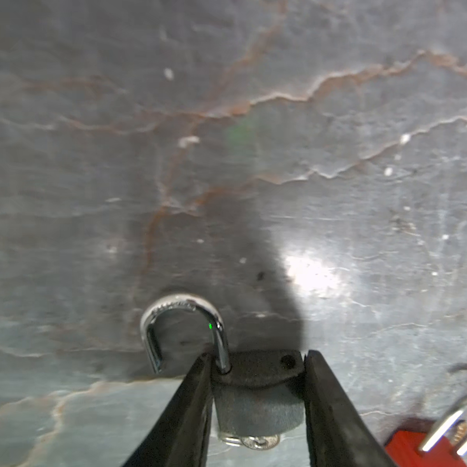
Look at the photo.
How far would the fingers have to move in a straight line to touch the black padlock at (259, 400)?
0.9 centimetres
